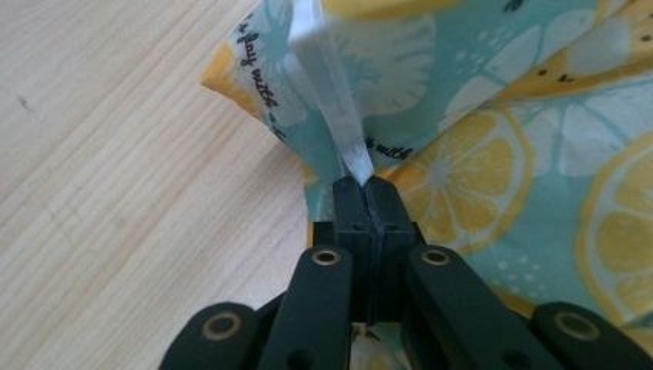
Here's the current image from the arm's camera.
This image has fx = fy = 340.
| the cloth at pixel (476,162) to pixel (518,111) dist | 0.9 inches |
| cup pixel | not in the image |
| farther object (pixel (120,136) | pixel (196,350)) | pixel (120,136) |
| pixel (230,85) z-depth | 4.2 inches |
